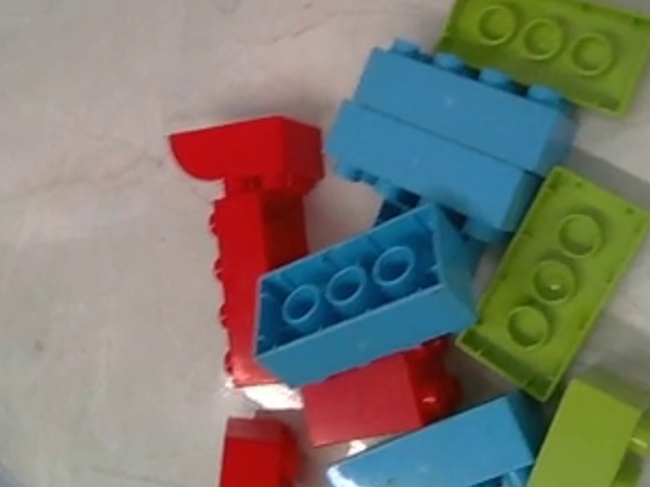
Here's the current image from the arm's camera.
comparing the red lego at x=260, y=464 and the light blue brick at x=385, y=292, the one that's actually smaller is the red lego.
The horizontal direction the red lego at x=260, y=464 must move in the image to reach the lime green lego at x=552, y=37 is right.
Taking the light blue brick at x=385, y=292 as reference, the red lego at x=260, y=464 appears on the left side in the photo.
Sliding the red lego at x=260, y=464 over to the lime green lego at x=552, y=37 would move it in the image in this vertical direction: up.
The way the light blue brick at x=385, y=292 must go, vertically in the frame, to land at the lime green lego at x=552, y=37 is up.
